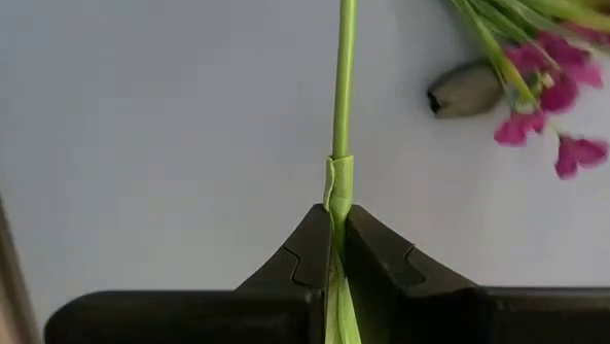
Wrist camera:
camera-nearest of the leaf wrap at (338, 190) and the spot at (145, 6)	the leaf wrap at (338, 190)
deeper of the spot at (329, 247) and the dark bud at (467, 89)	the dark bud at (467, 89)
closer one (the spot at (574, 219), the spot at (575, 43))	the spot at (575, 43)
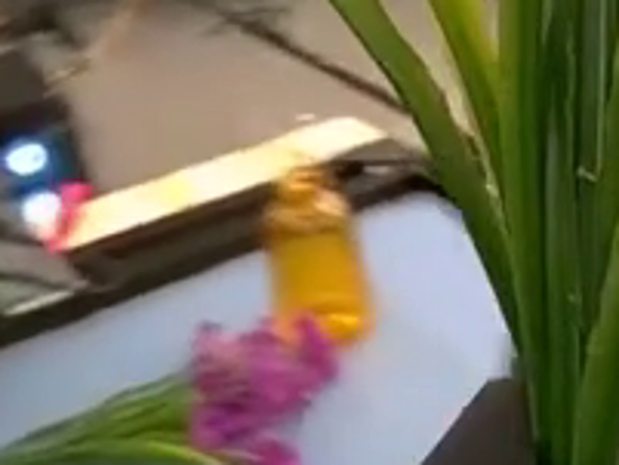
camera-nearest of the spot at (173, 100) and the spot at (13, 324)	the spot at (13, 324)
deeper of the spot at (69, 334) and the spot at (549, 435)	the spot at (69, 334)
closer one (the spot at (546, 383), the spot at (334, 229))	the spot at (546, 383)
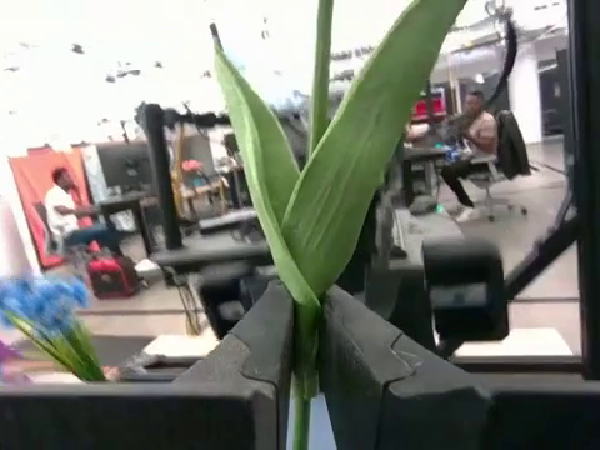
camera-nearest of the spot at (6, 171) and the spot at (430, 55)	the spot at (430, 55)
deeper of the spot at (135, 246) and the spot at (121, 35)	the spot at (135, 246)
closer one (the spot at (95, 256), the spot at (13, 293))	the spot at (13, 293)
